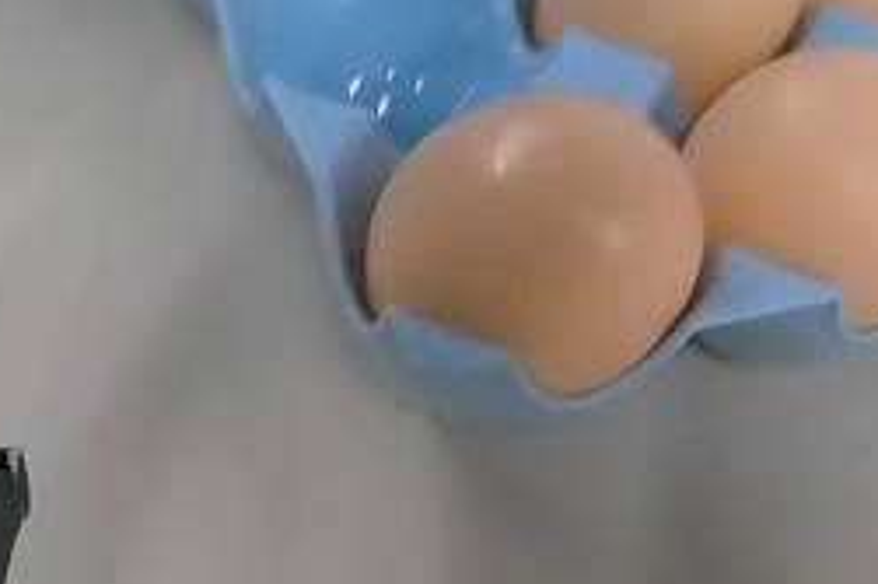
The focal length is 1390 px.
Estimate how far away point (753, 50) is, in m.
0.220
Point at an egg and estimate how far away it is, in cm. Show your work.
Pixel: (533, 232)
Edges: (400, 164), (686, 295)
Apparent span = sqrt((686 - 400)**2 + (295 - 164)**2) = 315 px
True span ~ 4.1 cm
Distance = focal length * true span / apparent span = 1390 * 4.1 / 315 = 18.1 cm
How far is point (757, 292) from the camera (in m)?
0.181
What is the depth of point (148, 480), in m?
0.183
